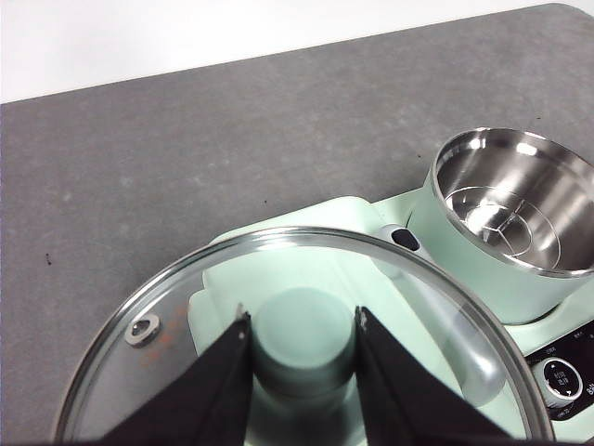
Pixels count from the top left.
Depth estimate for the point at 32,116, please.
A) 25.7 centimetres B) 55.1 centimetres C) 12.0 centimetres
B

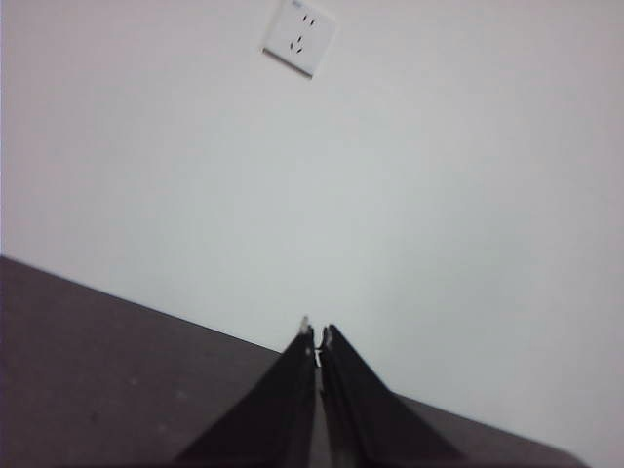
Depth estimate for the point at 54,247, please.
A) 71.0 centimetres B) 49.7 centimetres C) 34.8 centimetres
A

